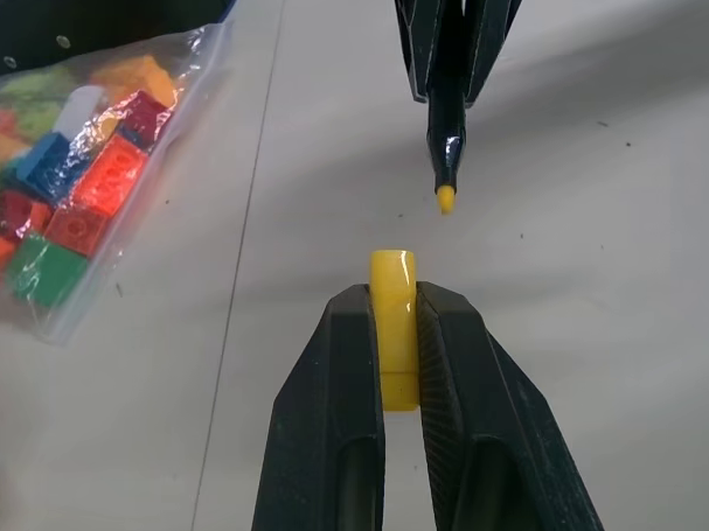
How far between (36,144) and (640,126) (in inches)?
15.20

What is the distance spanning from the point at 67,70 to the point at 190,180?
192 mm

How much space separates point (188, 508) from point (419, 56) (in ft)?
0.70

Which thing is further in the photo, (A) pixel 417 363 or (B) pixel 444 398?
(A) pixel 417 363

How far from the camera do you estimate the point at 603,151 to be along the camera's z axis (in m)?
0.23

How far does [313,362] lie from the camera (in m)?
0.07

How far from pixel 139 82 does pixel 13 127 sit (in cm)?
10.3

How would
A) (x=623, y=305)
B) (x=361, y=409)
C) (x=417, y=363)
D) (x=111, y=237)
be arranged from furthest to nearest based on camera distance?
(x=111, y=237) > (x=623, y=305) > (x=417, y=363) > (x=361, y=409)

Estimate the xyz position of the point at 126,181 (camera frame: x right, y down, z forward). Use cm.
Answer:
(-17.4, -6.4, 34.8)

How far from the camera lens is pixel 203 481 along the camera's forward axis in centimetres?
21.6

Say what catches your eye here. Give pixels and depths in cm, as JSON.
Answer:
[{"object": "cap", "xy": [395, 320], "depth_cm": 9.2}]

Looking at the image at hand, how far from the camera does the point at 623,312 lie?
18.6cm

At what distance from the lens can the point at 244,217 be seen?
0.30 meters

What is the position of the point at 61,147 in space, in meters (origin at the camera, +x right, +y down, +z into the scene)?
(-0.212, -0.086, 0.328)

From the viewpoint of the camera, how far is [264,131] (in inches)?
13.65

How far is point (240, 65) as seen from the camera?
0.41 metres

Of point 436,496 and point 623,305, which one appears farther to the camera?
point 623,305

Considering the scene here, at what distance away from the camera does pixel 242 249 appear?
0.950 ft
